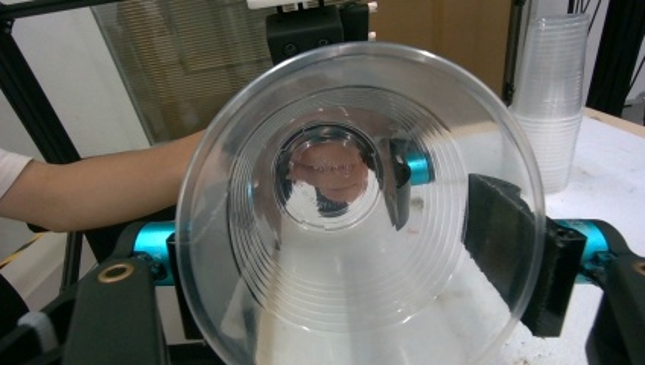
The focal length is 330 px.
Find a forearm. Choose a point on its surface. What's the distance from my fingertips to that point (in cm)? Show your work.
Where the fingertips would meet: pixel (348, 201), depth ≈ 11.2 cm
Forearm: pixel (107, 189), depth ≈ 36.6 cm
Ahead = object depth - fingertip depth = 36.6 - 11.2 = 25.4 cm
Right of the fingertips ≈ -24.8 cm
Down from the fingertips ≈ 0.2 cm
Total distance = √(ahead² + right² + down²) = √(25.4² + (-24.8)² + 0.2²) = 35.5 cm
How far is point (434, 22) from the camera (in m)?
1.668
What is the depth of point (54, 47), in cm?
210.1
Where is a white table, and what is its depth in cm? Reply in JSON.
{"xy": [607, 183], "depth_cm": 37.1}
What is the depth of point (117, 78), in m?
2.247
